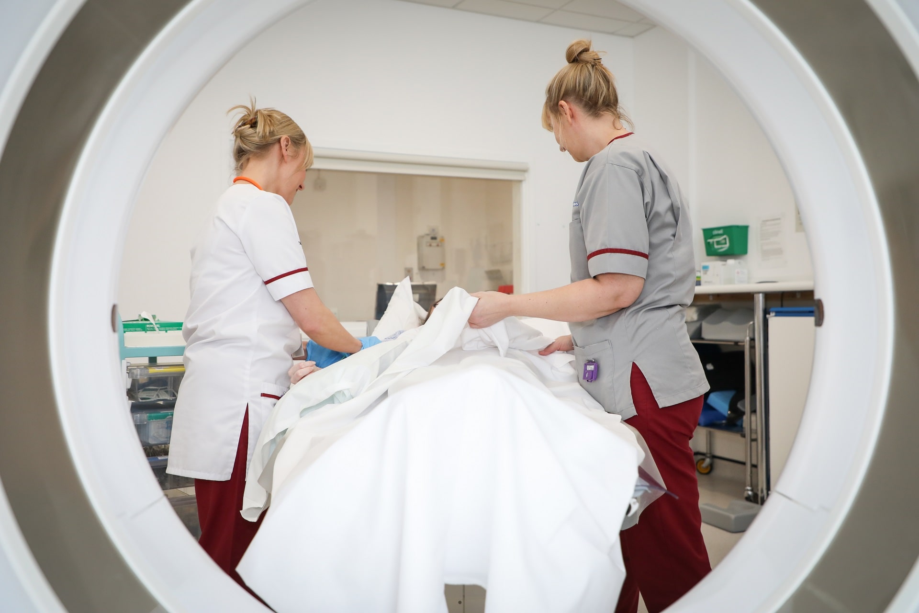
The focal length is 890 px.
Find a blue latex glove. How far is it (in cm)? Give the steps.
Location: (333, 356)
Edges: (306, 357), (379, 342)
Apparent size = sqrt((379 - 306)^2 + (357 - 342)^2) = 75 px
Real size: about 19.5 cm
Depth = focal length * real size / apparent size = 890 * 19.5 / 75 = 231.4 cm
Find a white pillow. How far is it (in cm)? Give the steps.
Location: (401, 312)
Edges: (380, 339), (411, 281)
Apparent size = sqrt((411 - 380)^2 + (339 - 281)^2) = 66 px
Real size: about 18.0 cm
Depth = focal length * real size / apparent size = 890 * 18.0 / 66 = 242.7 cm
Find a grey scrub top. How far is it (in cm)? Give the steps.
Location: (647, 250)
Edges: (622, 137), (633, 415)
Apparent size = sqrt((633 - 622)^2 + (415 - 137)^2) = 278 px
Real size: about 62.7 cm
Depth = focal length * real size / apparent size = 890 * 62.7 / 278 = 200.7 cm
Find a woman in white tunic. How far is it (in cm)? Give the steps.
Location: (244, 325)
Edges: (211, 557), (277, 112)
Apparent size = sqrt((277 - 211)^2 + (557 - 112)^2) = 450 px
Real size: about 107.8 cm
Depth = focal length * real size / apparent size = 890 * 107.8 / 450 = 213.2 cm
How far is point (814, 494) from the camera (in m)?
1.534
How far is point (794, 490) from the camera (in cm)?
156.4
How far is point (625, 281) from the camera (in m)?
1.947
